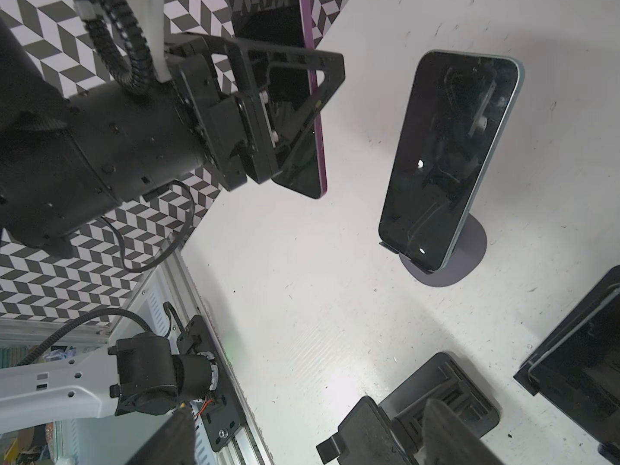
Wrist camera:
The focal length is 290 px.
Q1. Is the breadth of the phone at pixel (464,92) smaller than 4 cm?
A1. no

